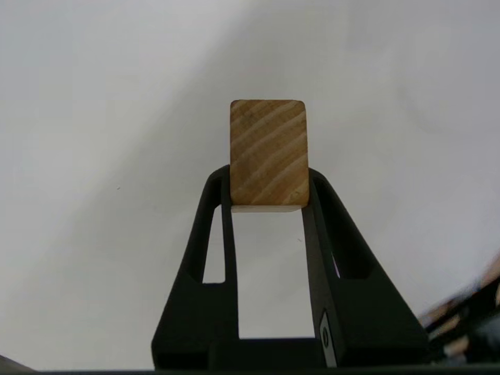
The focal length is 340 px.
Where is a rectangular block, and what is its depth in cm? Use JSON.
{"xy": [267, 121], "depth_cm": 10.6}
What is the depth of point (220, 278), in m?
0.30
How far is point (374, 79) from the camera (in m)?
0.22
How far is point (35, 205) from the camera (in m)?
0.27
